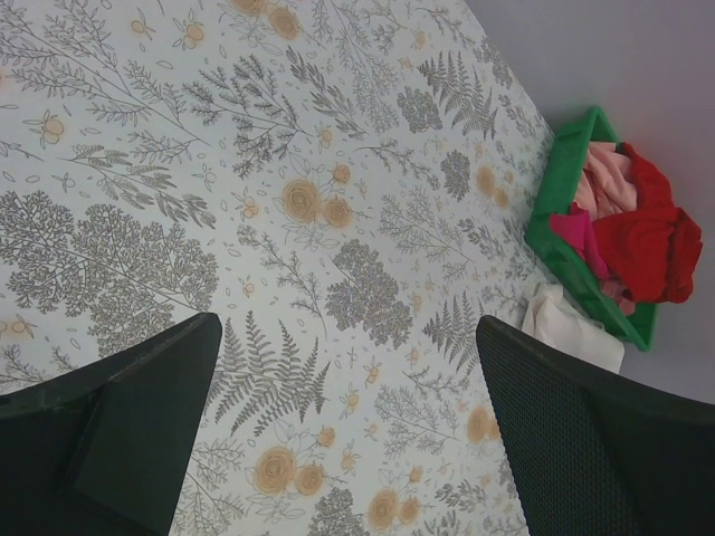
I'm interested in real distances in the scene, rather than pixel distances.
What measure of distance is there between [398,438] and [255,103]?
1.182ft

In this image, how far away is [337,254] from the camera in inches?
16.59

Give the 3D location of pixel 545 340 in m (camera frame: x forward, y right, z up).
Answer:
(0.585, 0.264, -0.091)

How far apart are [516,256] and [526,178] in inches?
4.68

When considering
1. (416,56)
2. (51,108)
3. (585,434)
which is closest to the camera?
(585,434)

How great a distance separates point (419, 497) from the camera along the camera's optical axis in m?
0.485

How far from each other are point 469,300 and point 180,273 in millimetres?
355

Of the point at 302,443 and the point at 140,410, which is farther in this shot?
the point at 302,443

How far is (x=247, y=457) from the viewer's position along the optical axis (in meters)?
0.361

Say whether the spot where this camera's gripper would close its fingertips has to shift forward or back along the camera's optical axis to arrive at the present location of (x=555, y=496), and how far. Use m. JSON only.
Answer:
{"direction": "back", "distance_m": 0.056}

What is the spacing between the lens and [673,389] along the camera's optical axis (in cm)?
77.3

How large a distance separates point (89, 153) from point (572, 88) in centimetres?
64.1

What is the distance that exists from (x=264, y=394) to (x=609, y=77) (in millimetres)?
621

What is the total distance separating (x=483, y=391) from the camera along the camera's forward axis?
561mm

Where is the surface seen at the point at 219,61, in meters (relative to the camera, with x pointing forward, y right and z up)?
(0.352, -0.105, 0.170)

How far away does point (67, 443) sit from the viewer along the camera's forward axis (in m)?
0.072

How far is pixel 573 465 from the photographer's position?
0.283ft

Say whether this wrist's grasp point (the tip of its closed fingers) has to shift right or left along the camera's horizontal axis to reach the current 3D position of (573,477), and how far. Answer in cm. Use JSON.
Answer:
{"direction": "right", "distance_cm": 4.6}

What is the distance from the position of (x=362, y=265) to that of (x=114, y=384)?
36.0 cm

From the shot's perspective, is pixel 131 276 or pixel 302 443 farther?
pixel 302 443

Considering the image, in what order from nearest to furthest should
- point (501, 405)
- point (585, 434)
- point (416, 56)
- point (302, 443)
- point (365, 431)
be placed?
point (585, 434) < point (501, 405) < point (302, 443) < point (365, 431) < point (416, 56)

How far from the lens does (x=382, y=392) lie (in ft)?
1.490

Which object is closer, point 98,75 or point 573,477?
point 573,477

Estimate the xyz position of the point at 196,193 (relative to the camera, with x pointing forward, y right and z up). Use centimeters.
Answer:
(33.8, -11.8, 6.1)

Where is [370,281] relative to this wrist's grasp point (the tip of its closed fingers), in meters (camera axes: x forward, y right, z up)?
(0.297, 0.023, 0.008)

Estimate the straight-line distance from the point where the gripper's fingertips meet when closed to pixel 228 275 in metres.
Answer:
0.226

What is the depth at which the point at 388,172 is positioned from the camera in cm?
46.4
